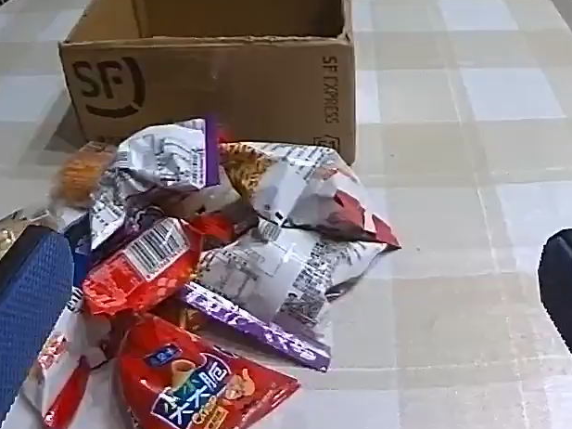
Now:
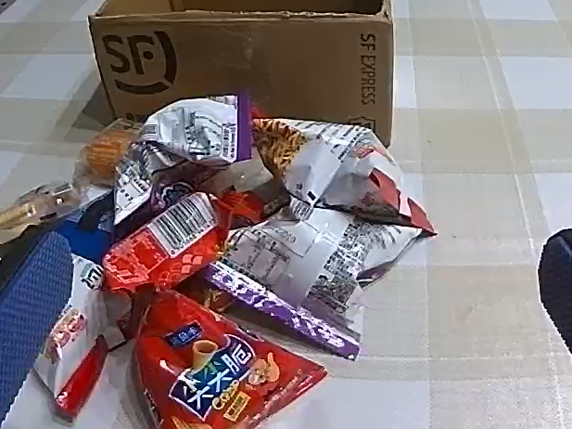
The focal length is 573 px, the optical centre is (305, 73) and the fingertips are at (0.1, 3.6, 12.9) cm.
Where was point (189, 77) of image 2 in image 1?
[157, 100]
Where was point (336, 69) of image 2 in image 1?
[300, 90]
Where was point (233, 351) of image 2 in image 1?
[209, 369]
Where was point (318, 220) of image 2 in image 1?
[286, 240]
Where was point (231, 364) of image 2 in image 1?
[208, 381]
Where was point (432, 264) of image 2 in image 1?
[397, 277]
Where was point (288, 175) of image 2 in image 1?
[256, 196]
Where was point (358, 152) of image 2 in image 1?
[322, 173]
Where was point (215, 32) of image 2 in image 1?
[182, 57]
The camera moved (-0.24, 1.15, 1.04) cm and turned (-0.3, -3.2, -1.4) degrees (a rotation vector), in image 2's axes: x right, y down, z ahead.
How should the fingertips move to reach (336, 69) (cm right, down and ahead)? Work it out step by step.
Match in image 1: (300, 90)
Lens distortion: small
Without the rotation = (300, 90) rotated by (0.3, 3.2, 1.4) degrees = (332, 87)
Disparity in y = 87 - 69 = 18 px
Pixels from centre = 87 - 73 = 14 px
Depth = (focal length * move down - pixels from centre * move ahead) / disparity = (573 * 1.15 - 14 * 1.04) / 18 = (658.95 - 14.56) / 18 = 644.39 / 18 = 35.8 cm
Right of the camera = (x - centre x) * depth / focal length = (336 - 305) * 35.8 / 573 = 1.9 cm
Down from the camera = (y - centre y) * depth / focal length = (69 - 73) * 35.8 / 573 = -0.2 cm
From the fingertips = (right, down, depth) - fingertips = (1.9, -0.2, 35.8) - (0.1, 3.6, 12.9) = (1.8, -3.8, 22.9) cm
Between the fingers? no
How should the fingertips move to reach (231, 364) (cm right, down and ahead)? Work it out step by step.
Match in image 1: (208, 381)
Lens distortion: too large to triangulate
Estimated depth: about 22.2 cm
Right of the camera: about -3.2 cm
Down from the camera: about 12.5 cm
From the fingertips = (right, down, depth) - fingertips = (-3.2, 12.5, 22.2) - (0.1, 3.6, 12.9) = (-3.3, 8.9, 9.3) cm
Between the fingers? no
